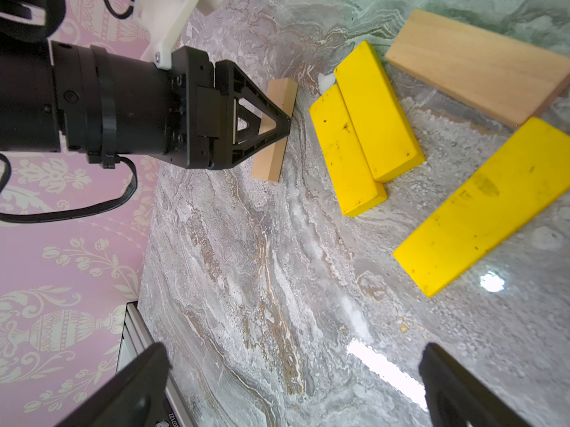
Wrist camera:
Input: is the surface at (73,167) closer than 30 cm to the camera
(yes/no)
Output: no
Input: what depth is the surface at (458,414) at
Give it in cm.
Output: 7.7 cm
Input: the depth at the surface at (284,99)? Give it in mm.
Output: 238 mm
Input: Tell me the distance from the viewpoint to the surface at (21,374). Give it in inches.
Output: 20.0 in
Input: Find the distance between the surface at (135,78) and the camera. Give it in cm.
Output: 15.5 cm
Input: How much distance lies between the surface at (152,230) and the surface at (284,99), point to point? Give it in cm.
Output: 39.3 cm
